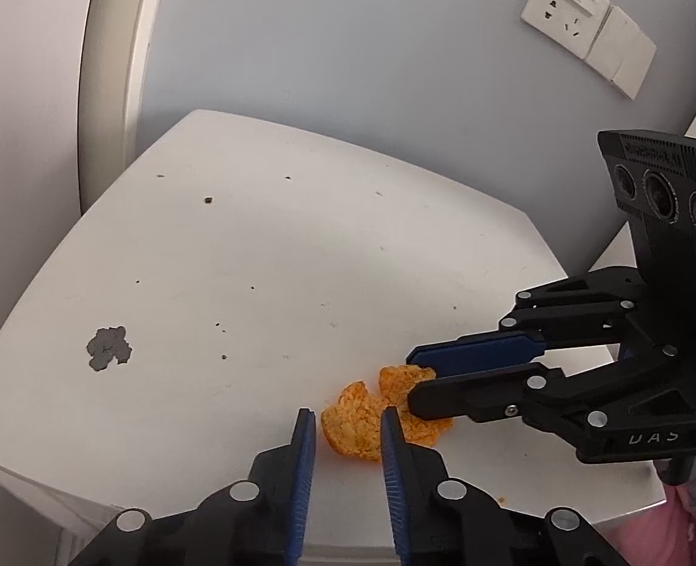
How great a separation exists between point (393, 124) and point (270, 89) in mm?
125

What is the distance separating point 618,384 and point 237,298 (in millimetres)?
147

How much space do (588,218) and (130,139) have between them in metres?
0.55

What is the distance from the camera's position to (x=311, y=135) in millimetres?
338

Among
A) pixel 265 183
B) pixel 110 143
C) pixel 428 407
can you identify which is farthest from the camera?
pixel 110 143

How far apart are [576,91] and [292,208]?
34.3 centimetres

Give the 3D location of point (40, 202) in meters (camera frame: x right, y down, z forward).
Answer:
(-0.274, -0.084, 0.249)

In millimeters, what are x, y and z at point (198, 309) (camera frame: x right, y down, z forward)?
(-61, 10, 145)

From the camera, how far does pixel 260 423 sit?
118 mm

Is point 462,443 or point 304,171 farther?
point 304,171

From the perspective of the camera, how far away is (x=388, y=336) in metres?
0.17

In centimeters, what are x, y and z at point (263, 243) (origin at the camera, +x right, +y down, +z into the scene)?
(-4.3, -2.1, 19.2)

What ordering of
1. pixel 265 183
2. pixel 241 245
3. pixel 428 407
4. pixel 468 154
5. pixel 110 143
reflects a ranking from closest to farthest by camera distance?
pixel 428 407
pixel 241 245
pixel 265 183
pixel 110 143
pixel 468 154

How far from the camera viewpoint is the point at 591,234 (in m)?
0.44

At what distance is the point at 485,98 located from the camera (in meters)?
0.33

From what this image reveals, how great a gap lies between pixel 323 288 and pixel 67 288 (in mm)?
120

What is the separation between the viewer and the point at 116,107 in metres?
0.28

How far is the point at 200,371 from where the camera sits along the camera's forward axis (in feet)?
0.41

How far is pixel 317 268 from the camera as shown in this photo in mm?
190

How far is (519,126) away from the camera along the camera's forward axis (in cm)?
35.2

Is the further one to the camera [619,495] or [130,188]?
[130,188]

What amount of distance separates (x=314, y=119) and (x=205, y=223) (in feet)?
0.68

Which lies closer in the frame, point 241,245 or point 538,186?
point 241,245
